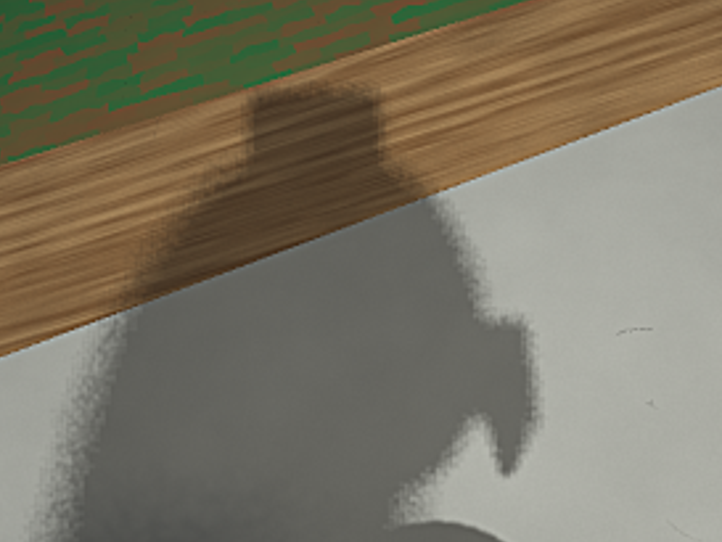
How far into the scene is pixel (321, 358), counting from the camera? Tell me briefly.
Around 27 cm.

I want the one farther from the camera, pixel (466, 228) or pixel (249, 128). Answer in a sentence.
I think pixel (249, 128).

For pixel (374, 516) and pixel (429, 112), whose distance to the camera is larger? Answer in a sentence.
That's pixel (429, 112).

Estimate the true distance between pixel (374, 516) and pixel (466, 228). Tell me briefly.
About 10 cm.

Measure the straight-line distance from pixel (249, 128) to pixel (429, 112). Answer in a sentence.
It comes to 7 cm.

